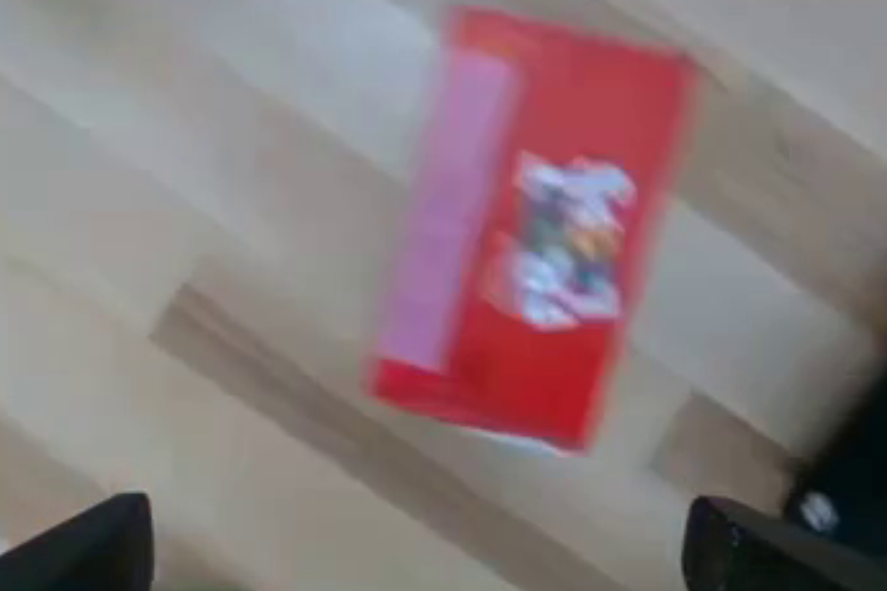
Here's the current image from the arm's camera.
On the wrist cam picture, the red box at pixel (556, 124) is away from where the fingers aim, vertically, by 5 centimetres up.
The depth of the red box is 14 centimetres.
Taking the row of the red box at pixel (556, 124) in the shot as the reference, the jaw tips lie below it.
